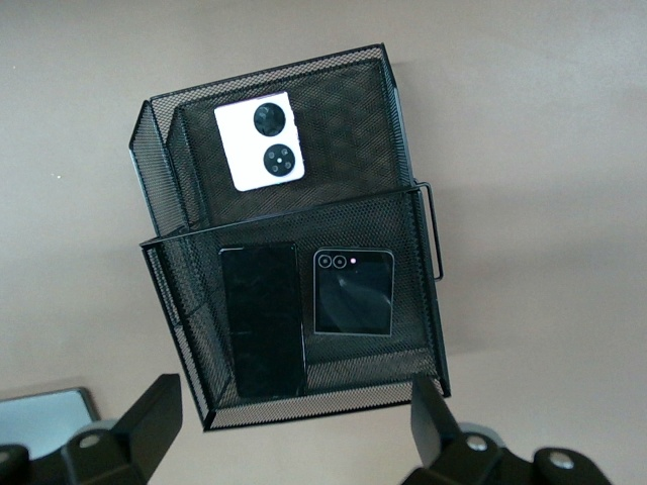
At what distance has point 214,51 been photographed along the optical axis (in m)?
0.448

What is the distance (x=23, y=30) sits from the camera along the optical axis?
0.455 metres

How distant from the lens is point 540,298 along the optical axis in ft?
1.608

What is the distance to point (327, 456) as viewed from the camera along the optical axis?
1.836 feet

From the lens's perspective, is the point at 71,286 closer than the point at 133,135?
No

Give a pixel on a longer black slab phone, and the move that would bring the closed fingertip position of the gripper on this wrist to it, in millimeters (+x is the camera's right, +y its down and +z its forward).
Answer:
[263,320], offset (-49, 13, 210)

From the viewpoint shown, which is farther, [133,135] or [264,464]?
[264,464]

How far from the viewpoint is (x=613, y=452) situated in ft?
1.752

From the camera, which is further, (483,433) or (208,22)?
(208,22)

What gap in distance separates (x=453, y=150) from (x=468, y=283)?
0.166m

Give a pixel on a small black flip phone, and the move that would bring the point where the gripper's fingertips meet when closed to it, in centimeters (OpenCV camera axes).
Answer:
[351, 293], offset (3.4, -1.5, 19.0)

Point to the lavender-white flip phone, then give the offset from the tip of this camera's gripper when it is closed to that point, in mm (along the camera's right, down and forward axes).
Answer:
[259, 140], offset (-66, -179, 287)

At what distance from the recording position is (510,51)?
1.403 feet

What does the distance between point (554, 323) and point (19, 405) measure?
0.759 meters

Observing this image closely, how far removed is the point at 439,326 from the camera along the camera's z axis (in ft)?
1.169

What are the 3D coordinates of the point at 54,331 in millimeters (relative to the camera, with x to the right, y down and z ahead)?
(-382, 124, 545)

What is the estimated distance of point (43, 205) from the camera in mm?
503

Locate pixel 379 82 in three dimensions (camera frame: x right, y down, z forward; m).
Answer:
(0.061, -0.184, 0.442)

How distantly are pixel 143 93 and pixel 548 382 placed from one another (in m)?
0.632

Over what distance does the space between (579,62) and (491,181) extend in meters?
0.155
